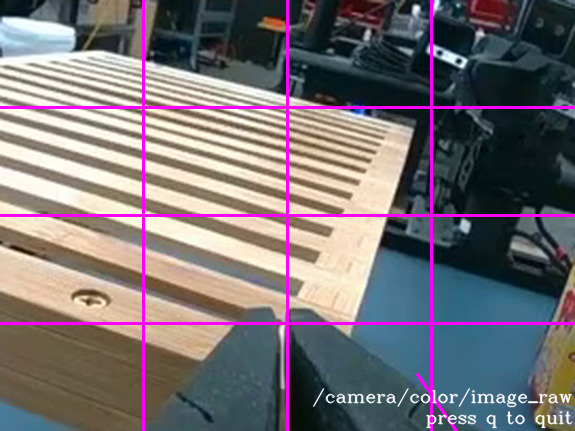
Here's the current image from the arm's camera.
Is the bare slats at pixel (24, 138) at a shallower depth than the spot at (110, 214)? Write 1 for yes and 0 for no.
0
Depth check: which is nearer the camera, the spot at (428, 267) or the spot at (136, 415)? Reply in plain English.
From the camera's viewpoint, the closer of the spot at (428, 267) and the spot at (136, 415) is the spot at (136, 415).
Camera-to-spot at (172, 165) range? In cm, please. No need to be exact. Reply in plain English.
From the look of it, the spot at (172, 165) is 27 cm from the camera.
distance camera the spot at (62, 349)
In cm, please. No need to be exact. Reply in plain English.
The spot at (62, 349) sits 14 cm from the camera.
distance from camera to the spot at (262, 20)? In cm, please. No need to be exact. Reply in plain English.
The spot at (262, 20) has a depth from the camera of 632 cm.
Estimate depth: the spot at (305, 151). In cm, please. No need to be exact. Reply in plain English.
In this image, the depth of the spot at (305, 151) is roughly 35 cm.
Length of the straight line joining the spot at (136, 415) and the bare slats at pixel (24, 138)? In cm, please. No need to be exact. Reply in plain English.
A straight line from the spot at (136, 415) to the bare slats at pixel (24, 138) would be 15 cm long.
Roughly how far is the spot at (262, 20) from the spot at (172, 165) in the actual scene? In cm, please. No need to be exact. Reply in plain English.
A straight line from the spot at (262, 20) to the spot at (172, 165) would be 631 cm long.
